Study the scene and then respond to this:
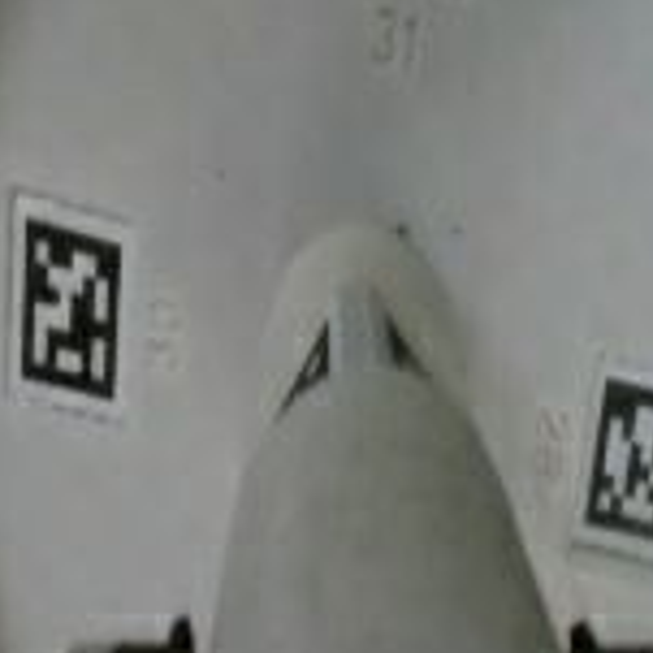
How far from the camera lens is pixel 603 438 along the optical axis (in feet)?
0.486

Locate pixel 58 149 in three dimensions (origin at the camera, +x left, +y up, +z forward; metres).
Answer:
(0.056, 0.021, 0.143)

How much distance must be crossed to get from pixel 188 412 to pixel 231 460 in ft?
0.037

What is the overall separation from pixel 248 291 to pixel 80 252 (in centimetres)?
3.6

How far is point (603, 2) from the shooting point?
13.4 centimetres

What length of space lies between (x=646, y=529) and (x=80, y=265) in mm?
128

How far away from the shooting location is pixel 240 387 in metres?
0.150

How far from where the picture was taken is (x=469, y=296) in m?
0.145

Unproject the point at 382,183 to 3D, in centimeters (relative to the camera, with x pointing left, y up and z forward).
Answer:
(-1.2, 1.7, 14.1)

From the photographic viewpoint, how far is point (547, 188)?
140 mm

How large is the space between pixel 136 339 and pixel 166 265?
1.2 centimetres

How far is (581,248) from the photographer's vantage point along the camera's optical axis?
14.2 cm

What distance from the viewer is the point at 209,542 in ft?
0.510

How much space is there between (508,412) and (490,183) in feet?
0.094

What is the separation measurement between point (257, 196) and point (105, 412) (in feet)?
0.144

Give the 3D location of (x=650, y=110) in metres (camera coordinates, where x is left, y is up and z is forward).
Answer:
(-0.065, 0.024, 0.137)

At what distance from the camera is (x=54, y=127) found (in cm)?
14.2

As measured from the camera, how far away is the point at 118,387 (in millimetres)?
151
